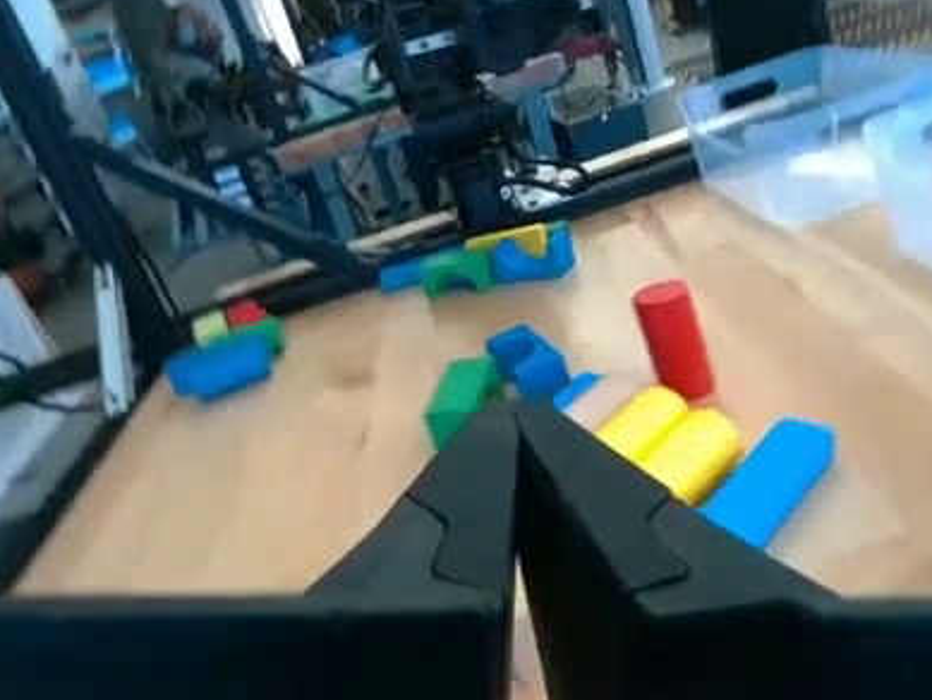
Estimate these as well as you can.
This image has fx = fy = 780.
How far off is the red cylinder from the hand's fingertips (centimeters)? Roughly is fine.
30 cm.
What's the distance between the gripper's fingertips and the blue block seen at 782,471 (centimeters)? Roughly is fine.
26 cm.
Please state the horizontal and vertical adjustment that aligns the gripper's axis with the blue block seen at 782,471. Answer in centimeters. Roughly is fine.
13 cm right / 12 cm down.
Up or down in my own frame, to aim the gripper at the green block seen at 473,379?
Down.
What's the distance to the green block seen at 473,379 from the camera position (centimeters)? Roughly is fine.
46 cm.
